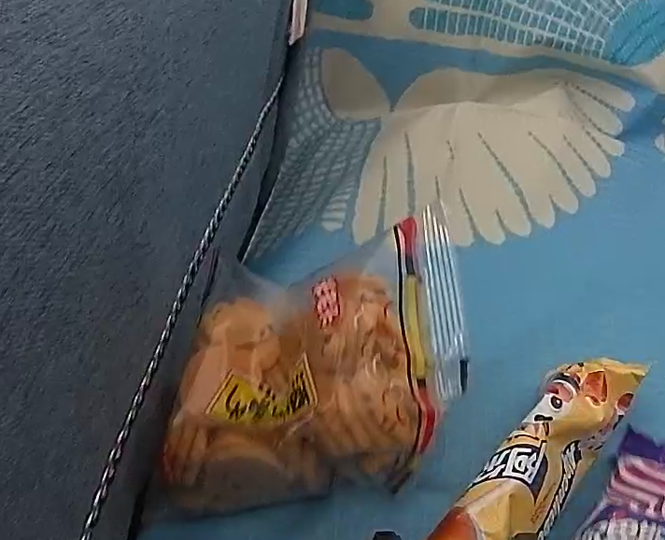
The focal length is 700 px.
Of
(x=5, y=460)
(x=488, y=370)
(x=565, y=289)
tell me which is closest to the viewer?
(x=5, y=460)

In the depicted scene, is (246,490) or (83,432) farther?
(246,490)

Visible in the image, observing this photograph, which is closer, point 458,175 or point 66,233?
point 66,233

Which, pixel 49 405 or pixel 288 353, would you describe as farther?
pixel 288 353

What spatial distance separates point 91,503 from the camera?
0.149 m

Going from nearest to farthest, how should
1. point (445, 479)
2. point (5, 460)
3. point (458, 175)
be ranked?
point (5, 460)
point (445, 479)
point (458, 175)

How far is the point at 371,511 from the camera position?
190 mm

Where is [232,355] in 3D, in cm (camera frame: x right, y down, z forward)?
(-2.8, 2.3, 19.0)

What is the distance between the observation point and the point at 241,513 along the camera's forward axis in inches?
7.57

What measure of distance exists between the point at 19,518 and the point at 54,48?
90 mm

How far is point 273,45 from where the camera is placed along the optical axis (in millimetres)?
294

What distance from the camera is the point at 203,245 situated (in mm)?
229

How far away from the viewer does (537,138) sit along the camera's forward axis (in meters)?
0.324

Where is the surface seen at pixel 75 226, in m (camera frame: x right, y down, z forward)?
(-0.051, -0.010, 0.132)

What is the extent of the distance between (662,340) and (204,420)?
17.5 centimetres

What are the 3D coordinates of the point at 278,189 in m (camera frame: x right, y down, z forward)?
(-0.026, -0.038, 0.327)

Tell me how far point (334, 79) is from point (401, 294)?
8.60 inches

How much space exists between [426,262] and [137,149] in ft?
0.270

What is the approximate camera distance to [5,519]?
10.7 centimetres

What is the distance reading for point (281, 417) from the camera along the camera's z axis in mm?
176

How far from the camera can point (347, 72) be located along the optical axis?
0.368 meters

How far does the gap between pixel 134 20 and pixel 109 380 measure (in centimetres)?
8.6

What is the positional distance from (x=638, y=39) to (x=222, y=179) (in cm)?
22.4
